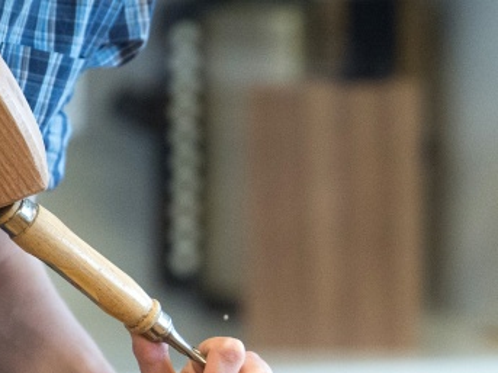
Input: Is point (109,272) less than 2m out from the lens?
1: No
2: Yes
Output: 2
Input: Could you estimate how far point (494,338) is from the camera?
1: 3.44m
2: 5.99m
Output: 1
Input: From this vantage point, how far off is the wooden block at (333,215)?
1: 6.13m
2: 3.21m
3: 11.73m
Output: 2
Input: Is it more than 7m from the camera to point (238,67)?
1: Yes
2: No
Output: 2
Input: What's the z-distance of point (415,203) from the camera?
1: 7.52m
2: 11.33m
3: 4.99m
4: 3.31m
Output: 4
